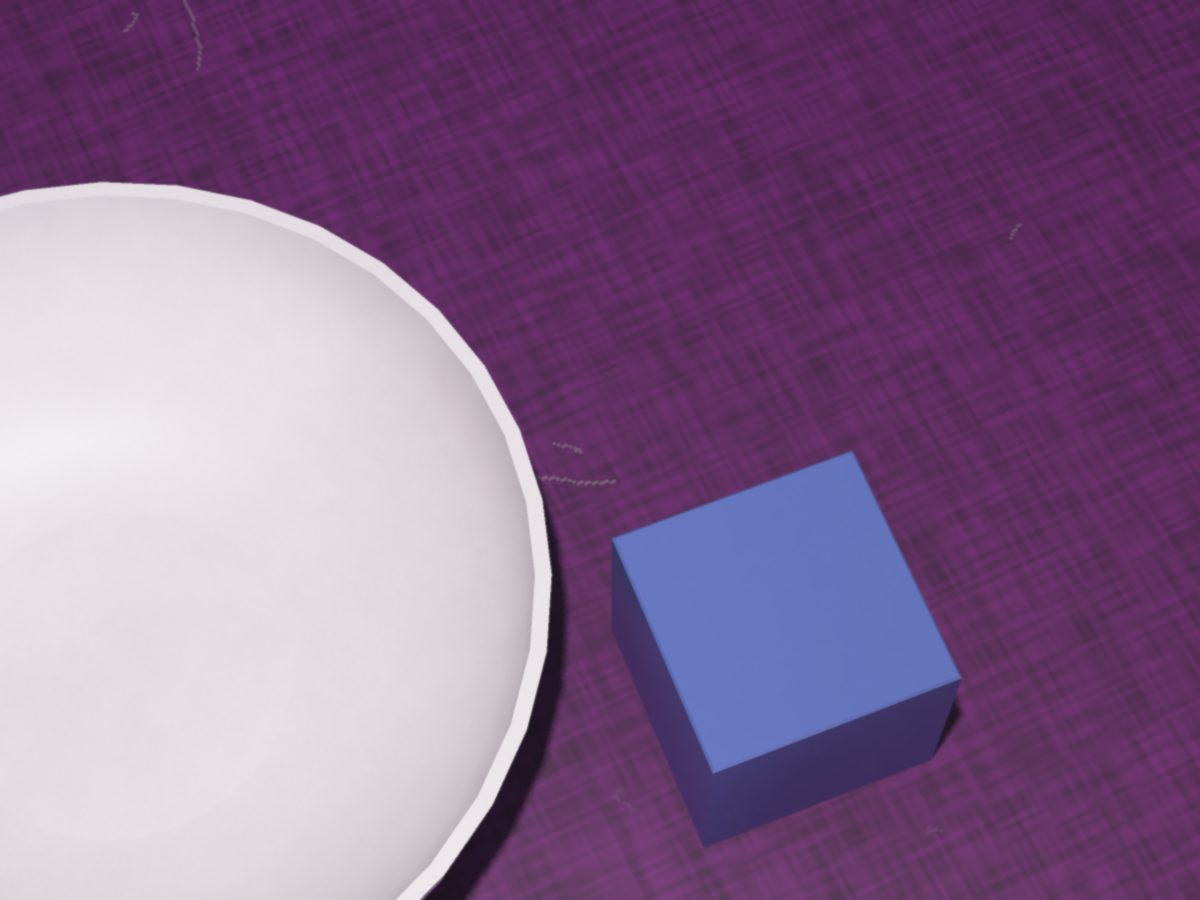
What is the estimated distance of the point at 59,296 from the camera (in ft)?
1.71

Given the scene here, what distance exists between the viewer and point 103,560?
20.51 inches

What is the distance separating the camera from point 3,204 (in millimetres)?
505

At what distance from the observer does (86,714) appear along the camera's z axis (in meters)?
0.51

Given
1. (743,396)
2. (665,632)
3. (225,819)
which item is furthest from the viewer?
(743,396)

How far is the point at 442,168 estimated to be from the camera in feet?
1.85

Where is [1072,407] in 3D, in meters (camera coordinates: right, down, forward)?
(0.100, -0.009, 0.539)

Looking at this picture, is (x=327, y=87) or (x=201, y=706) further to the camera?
(x=327, y=87)

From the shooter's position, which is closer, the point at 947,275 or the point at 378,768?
the point at 378,768

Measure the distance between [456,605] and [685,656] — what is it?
0.190 ft

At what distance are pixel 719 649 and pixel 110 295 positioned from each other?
0.15 meters

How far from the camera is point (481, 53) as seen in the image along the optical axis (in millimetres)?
577

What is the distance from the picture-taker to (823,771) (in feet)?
1.58

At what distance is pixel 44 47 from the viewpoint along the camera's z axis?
1.896 ft

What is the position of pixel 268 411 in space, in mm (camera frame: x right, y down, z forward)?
(-68, -8, 526)

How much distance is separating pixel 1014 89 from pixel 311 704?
0.21 metres

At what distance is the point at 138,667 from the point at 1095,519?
198 mm

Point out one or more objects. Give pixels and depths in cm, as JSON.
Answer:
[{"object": "block", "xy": [780, 647], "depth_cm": 46.5}]
